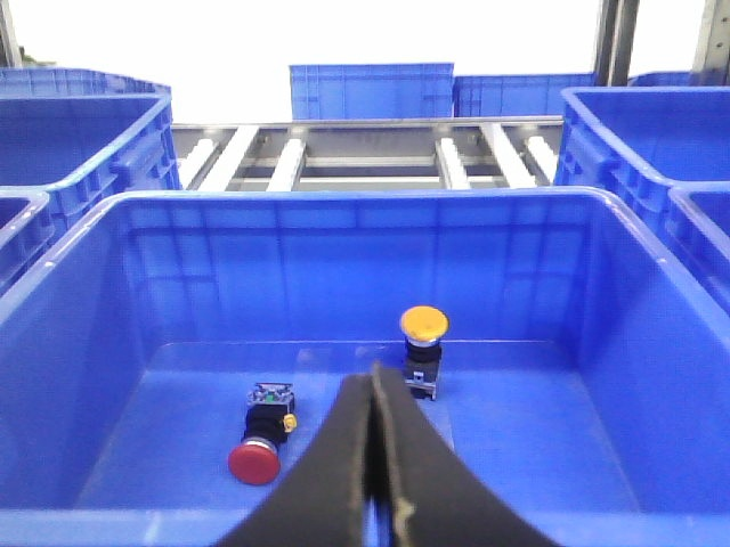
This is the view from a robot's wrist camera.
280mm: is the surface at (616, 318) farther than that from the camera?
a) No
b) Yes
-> b
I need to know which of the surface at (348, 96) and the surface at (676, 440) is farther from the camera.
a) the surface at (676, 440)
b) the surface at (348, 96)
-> b
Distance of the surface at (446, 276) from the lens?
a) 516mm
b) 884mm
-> a
